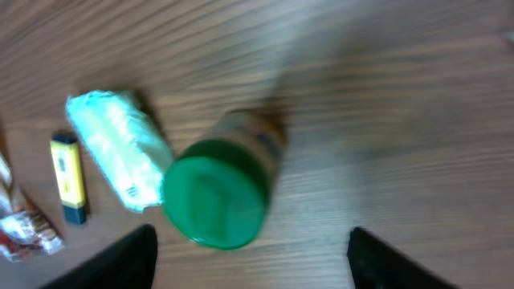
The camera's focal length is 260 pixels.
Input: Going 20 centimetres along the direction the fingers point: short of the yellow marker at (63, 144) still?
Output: no
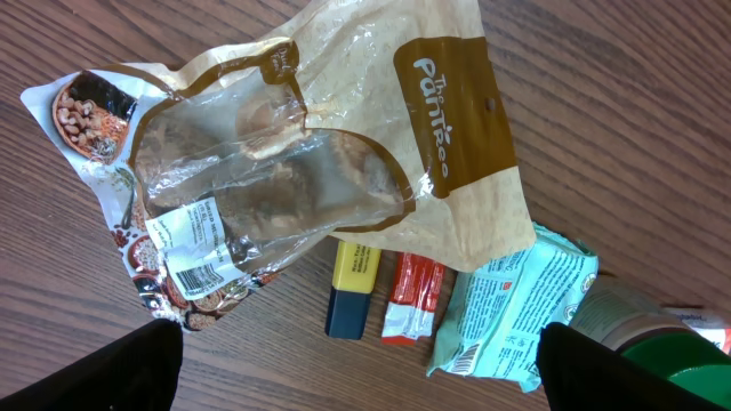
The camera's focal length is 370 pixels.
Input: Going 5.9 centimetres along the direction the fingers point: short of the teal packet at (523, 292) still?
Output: yes
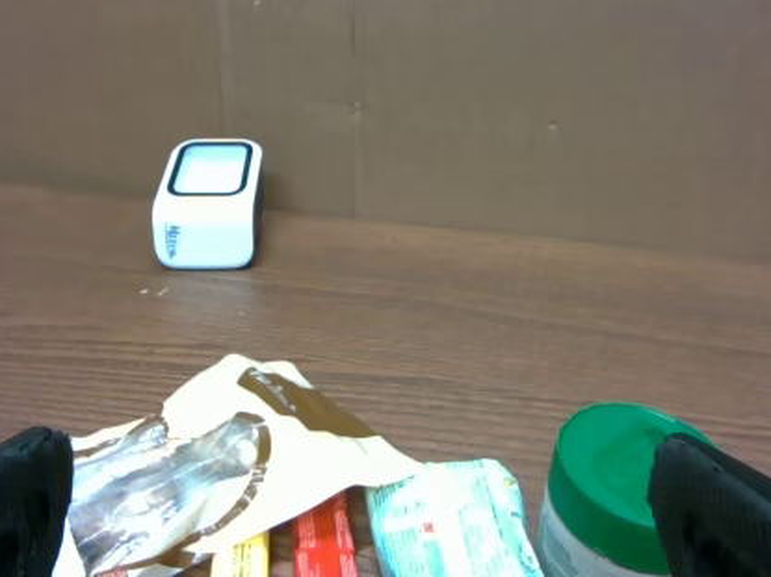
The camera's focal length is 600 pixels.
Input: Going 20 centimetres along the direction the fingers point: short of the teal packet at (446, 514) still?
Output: no
